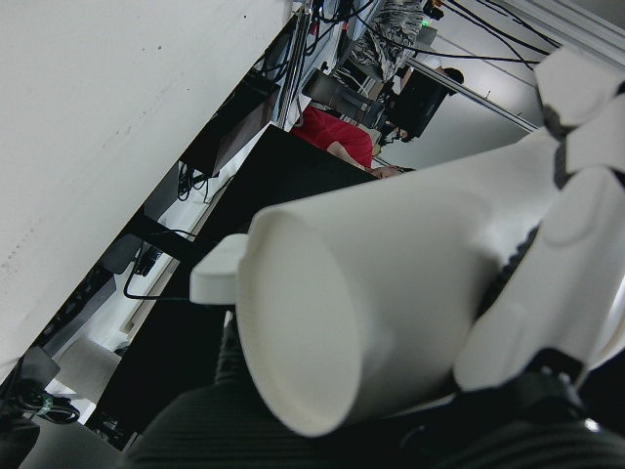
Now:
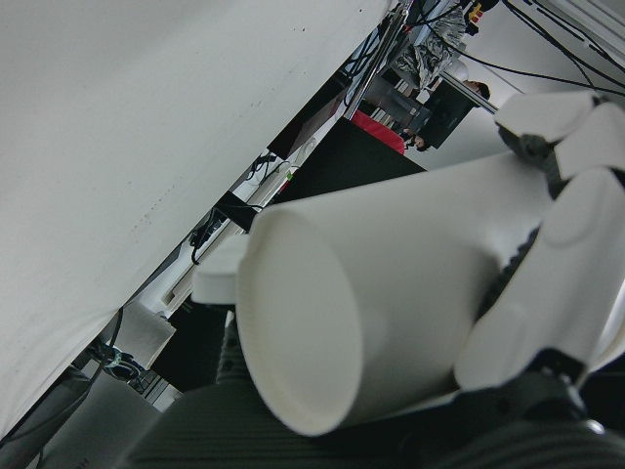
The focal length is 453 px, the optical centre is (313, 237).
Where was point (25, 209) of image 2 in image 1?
out of view
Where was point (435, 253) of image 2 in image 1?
moved
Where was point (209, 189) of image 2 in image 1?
[73, 227]
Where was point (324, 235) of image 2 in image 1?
moved
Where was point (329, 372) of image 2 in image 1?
moved
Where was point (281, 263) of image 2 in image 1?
moved
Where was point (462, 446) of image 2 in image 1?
on the gripper
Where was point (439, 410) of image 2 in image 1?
on the gripper
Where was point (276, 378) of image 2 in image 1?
moved
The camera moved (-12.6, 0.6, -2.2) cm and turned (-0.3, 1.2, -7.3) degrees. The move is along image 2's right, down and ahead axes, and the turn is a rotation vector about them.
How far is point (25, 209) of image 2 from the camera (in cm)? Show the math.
Same point in image 1: out of view, so can't triangulate
Estimated depth ≈ 21.1 cm
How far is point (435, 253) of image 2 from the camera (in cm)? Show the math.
Same point in image 1: it moved, so can't triangulate
Estimated depth ≈ 8.8 cm
